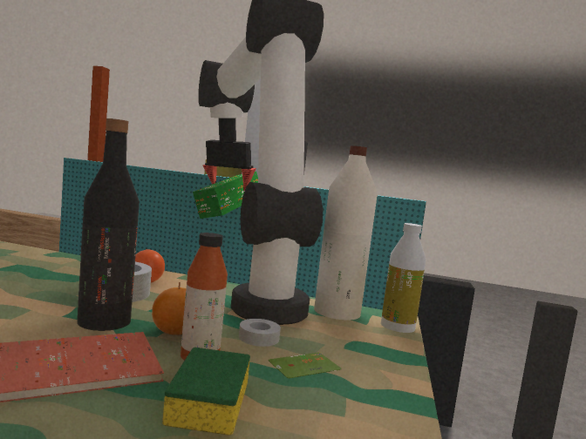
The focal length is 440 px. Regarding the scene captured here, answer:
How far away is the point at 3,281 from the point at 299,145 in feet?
1.919

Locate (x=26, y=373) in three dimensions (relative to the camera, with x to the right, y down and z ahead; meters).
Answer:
(-0.288, 0.166, 0.469)

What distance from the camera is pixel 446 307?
1881mm

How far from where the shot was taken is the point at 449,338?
6.200 ft

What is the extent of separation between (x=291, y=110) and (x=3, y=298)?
568 mm

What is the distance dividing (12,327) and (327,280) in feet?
1.626

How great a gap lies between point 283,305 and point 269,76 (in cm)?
39.8

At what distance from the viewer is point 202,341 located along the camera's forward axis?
1.835ft

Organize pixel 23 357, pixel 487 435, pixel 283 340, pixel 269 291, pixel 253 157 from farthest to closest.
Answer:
pixel 253 157, pixel 487 435, pixel 269 291, pixel 283 340, pixel 23 357

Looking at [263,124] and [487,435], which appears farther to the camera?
[487,435]

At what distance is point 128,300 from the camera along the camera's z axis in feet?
2.135

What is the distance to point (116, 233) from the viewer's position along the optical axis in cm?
61.4

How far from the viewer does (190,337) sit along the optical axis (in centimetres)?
56.0

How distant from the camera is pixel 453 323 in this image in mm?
1881

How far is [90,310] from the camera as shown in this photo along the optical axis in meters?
0.621

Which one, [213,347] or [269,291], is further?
[269,291]

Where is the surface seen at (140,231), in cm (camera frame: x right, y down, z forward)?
(-47.9, 3.6, 137.9)
